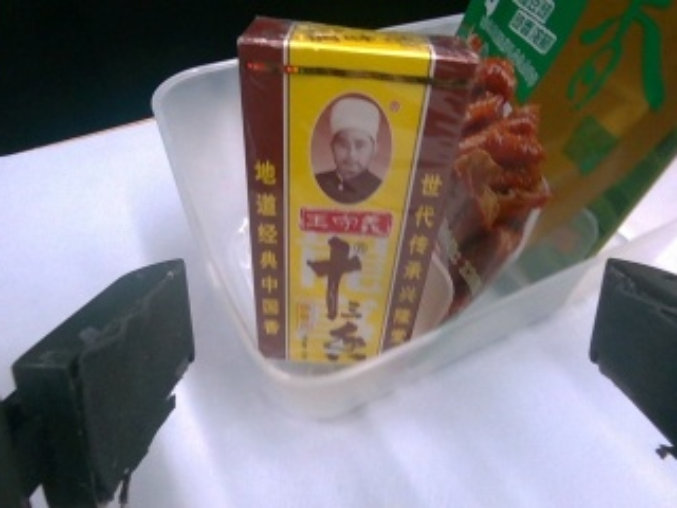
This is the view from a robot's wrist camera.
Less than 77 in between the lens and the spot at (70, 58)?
yes
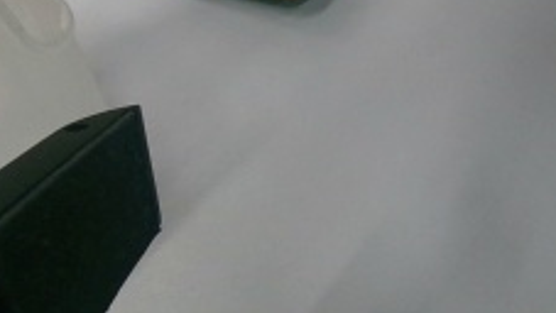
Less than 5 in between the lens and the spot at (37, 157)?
yes
